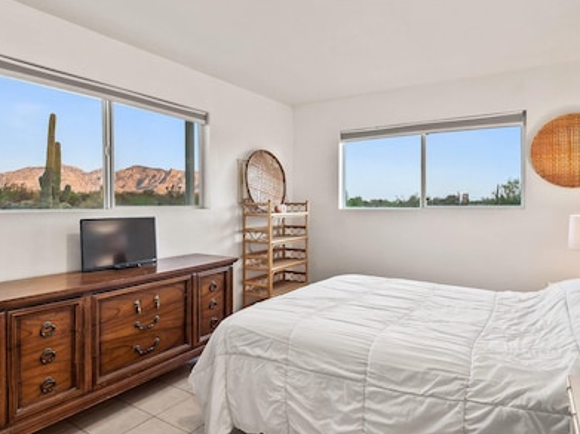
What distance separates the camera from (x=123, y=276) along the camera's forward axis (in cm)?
240

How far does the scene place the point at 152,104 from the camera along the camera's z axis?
3034 mm

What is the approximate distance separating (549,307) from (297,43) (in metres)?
2.31

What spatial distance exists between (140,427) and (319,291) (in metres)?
1.32

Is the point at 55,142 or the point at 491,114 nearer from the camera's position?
the point at 55,142

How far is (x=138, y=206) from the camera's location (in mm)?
3007

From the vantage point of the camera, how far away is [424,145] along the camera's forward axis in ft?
12.7

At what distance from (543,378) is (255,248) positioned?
9.69ft

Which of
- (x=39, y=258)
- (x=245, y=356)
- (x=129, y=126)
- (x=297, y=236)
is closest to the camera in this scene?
(x=245, y=356)

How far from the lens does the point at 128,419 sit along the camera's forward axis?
2345mm

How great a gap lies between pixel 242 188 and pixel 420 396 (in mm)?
2772

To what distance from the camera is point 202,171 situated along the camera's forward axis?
357 cm

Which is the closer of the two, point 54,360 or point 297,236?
point 54,360

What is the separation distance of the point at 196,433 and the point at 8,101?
2.24 meters

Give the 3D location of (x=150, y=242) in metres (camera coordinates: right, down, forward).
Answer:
(-1.03, 0.18, 2.87)

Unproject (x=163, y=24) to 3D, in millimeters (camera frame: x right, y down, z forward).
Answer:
(-822, -1261, 2469)

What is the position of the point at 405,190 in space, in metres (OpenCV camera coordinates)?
(1.21, -0.29, 4.01)

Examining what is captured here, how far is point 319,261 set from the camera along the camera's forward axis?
4459 mm

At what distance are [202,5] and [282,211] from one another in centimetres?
212

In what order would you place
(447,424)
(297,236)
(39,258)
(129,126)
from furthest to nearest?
(297,236) → (129,126) → (39,258) → (447,424)

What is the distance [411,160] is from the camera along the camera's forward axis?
3.98m

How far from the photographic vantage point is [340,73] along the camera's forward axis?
343 centimetres
